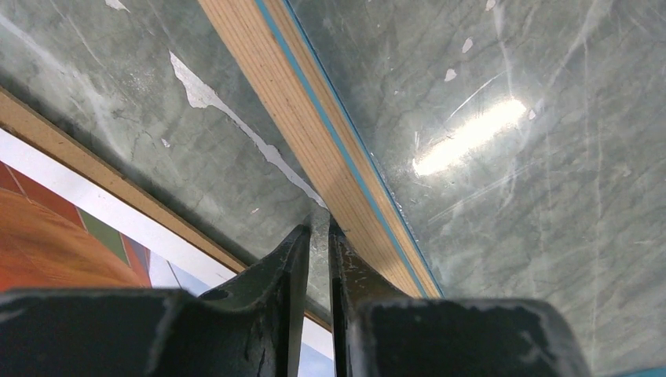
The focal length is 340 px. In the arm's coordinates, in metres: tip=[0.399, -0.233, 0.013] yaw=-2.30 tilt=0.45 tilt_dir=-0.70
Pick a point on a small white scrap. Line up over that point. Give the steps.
Small white scrap: at (451, 74)
Where the gripper would land: (318, 228)
Offset right in the picture: about 0.048 m
Offset up in the picture: about 0.067 m
Picture right, in the arm's axes = (cos(yaw), sin(yaw)) = (cos(-2.30), sin(-2.30)) = (-0.666, -0.746)
Picture up, in the arm's axes = (-sin(yaw), cos(yaw)) = (0.746, -0.666)
Move = offset right * picture right + offset up * picture up = 0.048 * (-0.666, -0.746) + 0.067 * (0.746, -0.666) = (0.018, -0.080) m
New position = tip + move = (0.399, -0.233) + (0.018, -0.080) = (0.417, -0.313) m
Distance to move = sqrt(0.018^2 + (-0.080)^2) = 0.082 m
Lined up already (within 0.02 m)? 0.082 >= 0.02, so no
